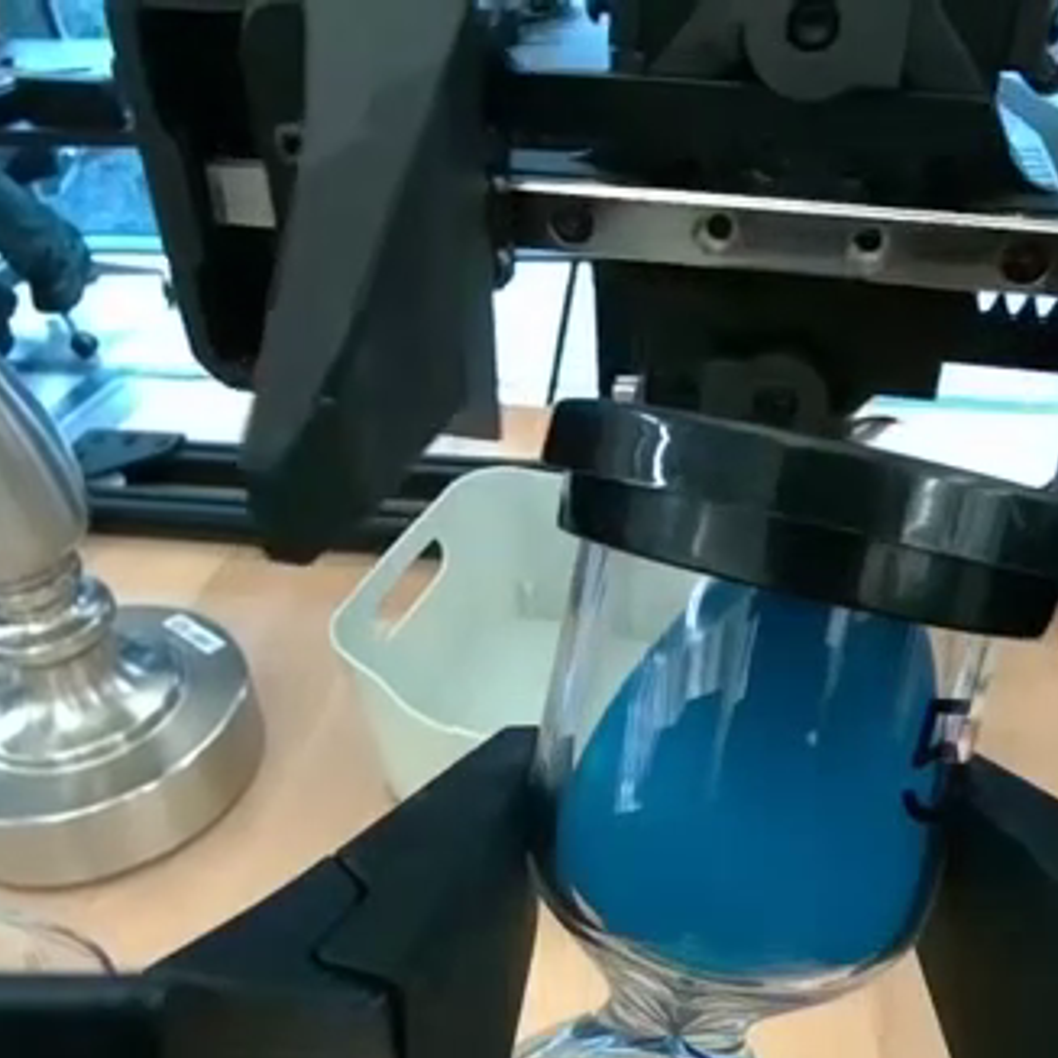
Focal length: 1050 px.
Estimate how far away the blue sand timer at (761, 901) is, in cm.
8.9
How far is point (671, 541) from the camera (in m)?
0.083
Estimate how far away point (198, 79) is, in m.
0.146
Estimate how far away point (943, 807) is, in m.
0.089
